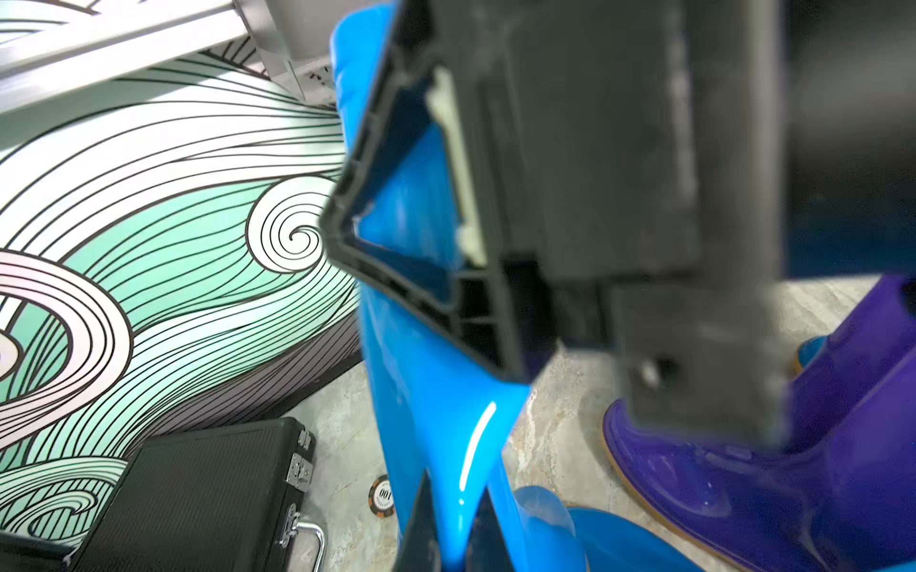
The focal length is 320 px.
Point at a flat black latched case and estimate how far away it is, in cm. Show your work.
Position in the image: (198, 495)
Edges: (112, 495), (305, 495)
Size in pixels = 305 - 112 = 193 px
Physical size ≈ 21.3 cm
Distance = focal length * physical size / size in pixels = 320 * 21.3 / 193 = 35.3 cm
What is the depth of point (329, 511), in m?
0.358
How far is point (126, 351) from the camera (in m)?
0.347
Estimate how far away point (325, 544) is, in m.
0.336
